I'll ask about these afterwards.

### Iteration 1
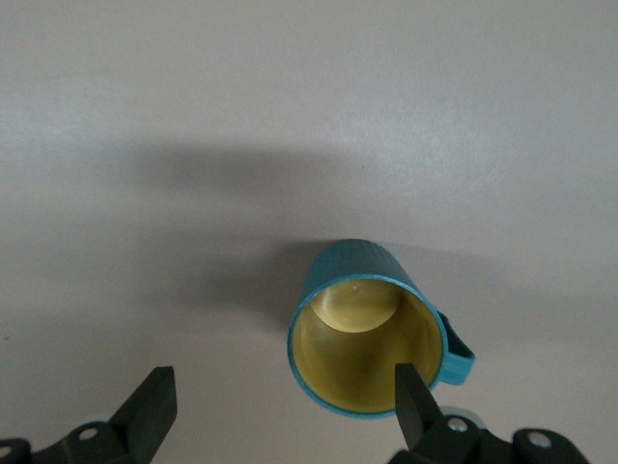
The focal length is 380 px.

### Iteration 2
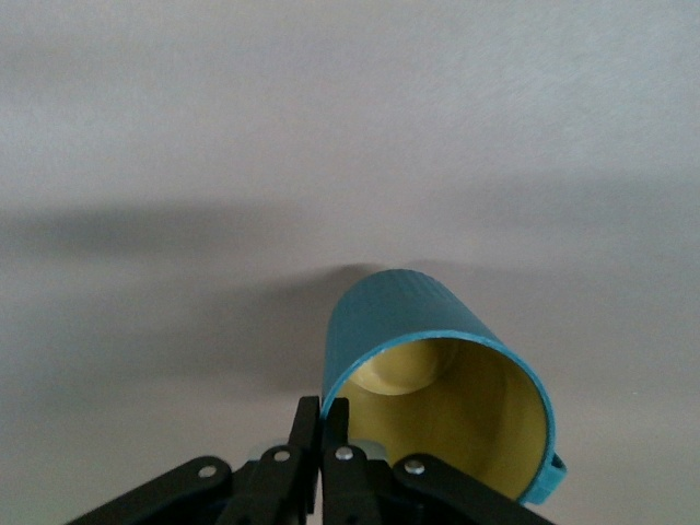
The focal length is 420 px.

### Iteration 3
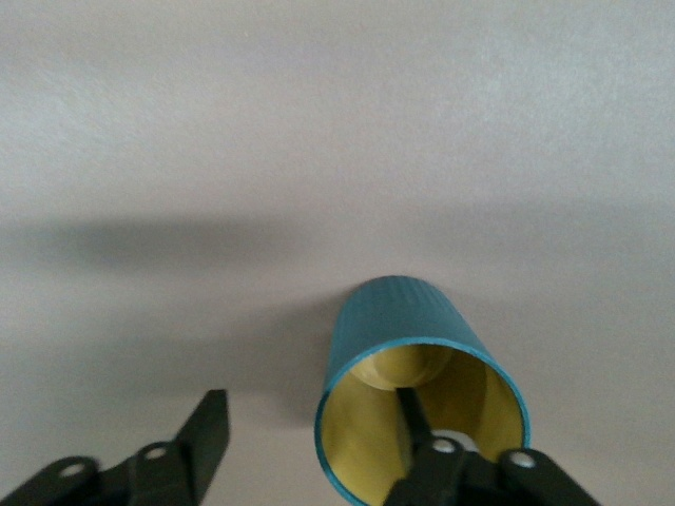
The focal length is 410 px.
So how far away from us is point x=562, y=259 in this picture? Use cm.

23.5

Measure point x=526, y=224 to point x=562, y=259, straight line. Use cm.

3.1

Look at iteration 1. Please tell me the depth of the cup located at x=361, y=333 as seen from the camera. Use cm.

28.2

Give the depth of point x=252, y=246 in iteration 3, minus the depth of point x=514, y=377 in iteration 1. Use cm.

-5.4

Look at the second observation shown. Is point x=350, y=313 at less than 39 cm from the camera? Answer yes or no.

Yes

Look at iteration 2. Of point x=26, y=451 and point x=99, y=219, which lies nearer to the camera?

point x=99, y=219

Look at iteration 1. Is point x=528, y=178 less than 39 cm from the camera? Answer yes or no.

Yes

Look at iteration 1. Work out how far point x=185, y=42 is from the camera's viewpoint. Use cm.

25.1

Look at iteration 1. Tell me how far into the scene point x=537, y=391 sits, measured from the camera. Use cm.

29.1

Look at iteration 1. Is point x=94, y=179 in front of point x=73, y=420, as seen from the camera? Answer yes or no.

Yes

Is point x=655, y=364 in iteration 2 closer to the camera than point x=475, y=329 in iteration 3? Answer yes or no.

No

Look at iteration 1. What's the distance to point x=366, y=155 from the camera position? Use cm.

26.1

